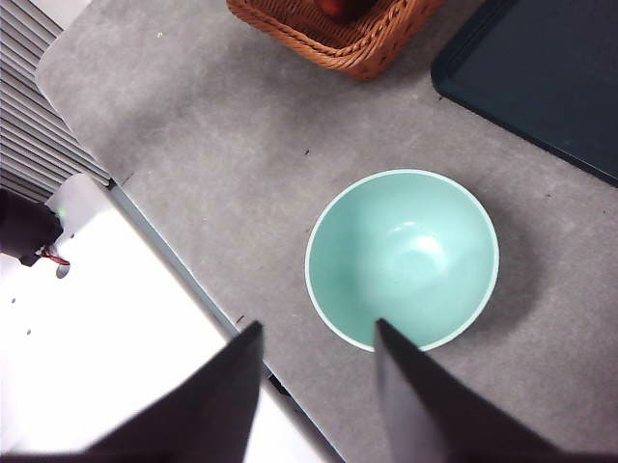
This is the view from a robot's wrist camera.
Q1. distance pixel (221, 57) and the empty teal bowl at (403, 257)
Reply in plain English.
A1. Straight-line distance, pixel (221, 57) to the empty teal bowl at (403, 257): 31.7cm.

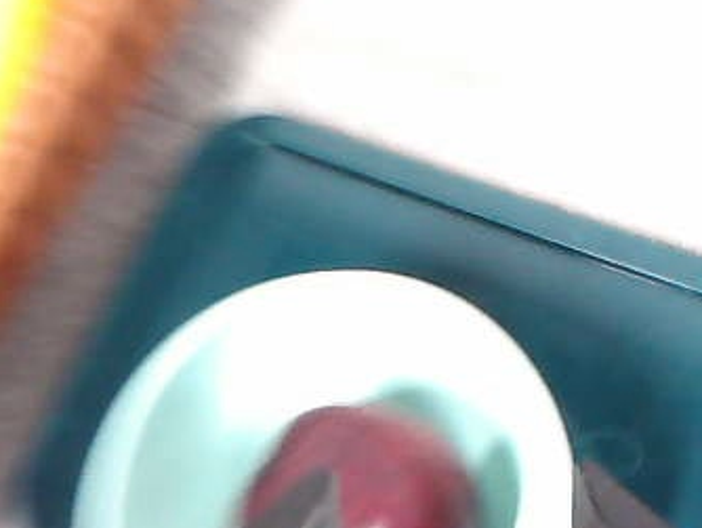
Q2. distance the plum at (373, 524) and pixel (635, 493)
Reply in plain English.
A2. Straight-line distance, the plum at (373, 524) to pixel (635, 493): 8.0cm.

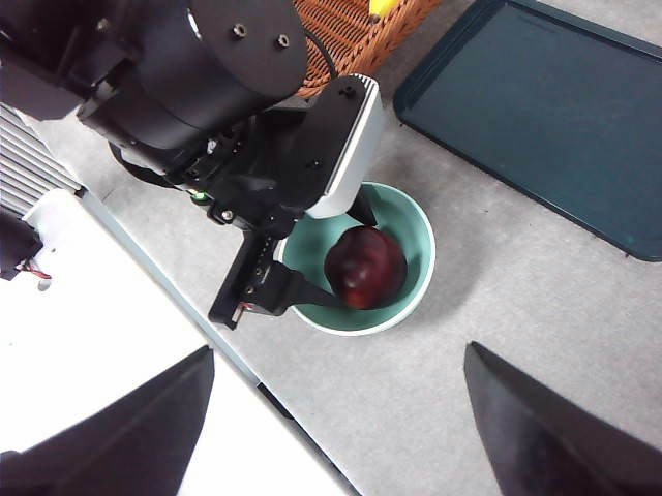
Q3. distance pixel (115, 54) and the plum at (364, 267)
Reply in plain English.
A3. Straight-line distance, pixel (115, 54) to the plum at (364, 267): 20.4cm.

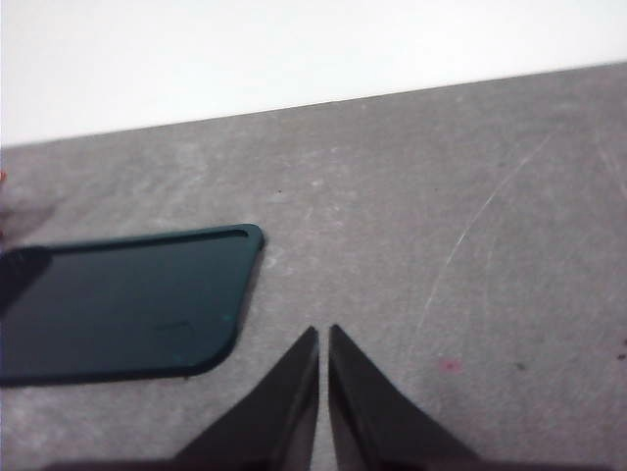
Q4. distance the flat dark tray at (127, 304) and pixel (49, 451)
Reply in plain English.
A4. Straight-line distance, the flat dark tray at (127, 304) to pixel (49, 451): 11.7cm.

